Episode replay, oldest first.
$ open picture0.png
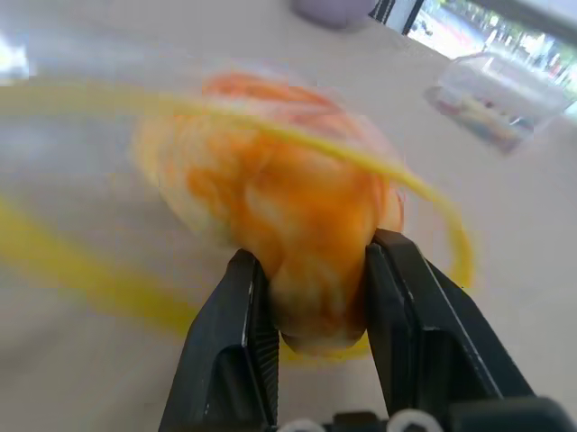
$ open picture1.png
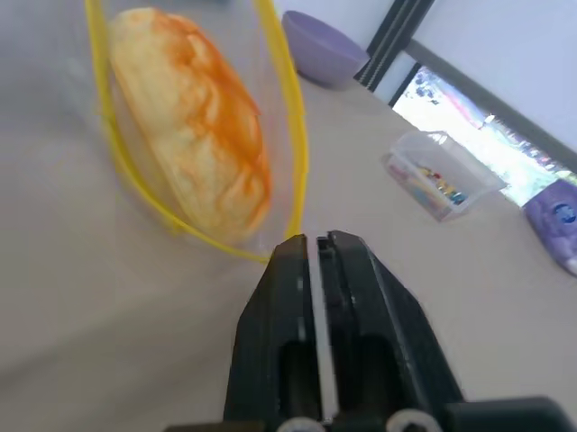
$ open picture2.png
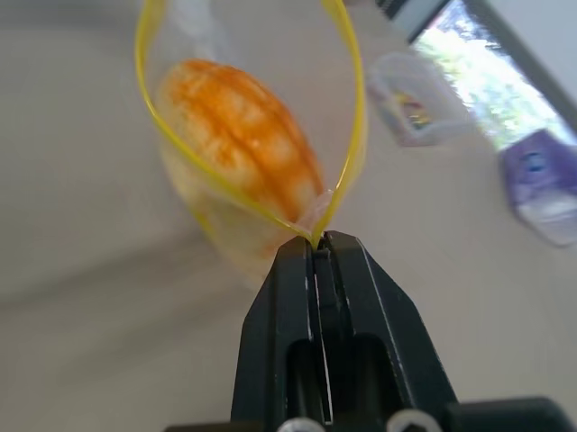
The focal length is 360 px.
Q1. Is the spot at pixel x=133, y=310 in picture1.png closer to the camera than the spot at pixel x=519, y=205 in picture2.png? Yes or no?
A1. Yes

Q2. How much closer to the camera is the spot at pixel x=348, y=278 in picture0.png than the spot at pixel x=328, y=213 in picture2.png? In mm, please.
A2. 35 mm

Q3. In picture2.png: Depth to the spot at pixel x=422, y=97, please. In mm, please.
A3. 414 mm

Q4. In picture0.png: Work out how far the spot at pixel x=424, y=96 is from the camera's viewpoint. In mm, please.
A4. 330 mm

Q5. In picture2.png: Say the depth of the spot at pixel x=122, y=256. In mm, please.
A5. 174 mm

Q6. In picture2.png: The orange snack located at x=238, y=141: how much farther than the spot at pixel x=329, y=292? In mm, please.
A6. 42 mm

